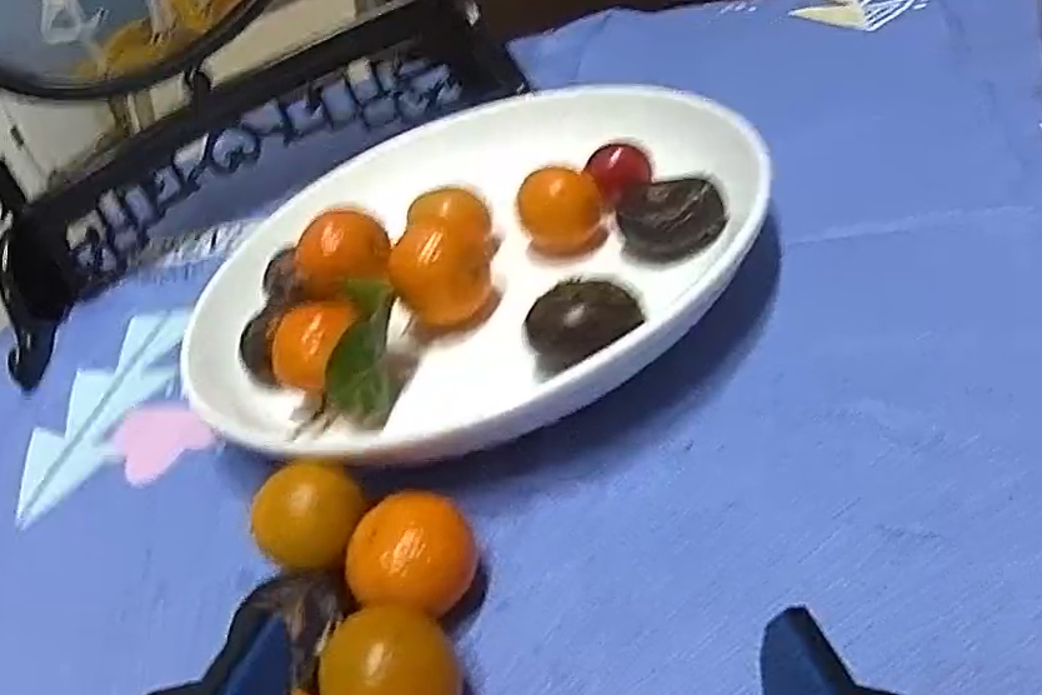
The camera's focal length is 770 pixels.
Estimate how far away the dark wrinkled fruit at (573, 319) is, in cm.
24.5
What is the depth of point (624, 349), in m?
0.21
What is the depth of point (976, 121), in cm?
30.8
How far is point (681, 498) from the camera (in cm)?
21.7
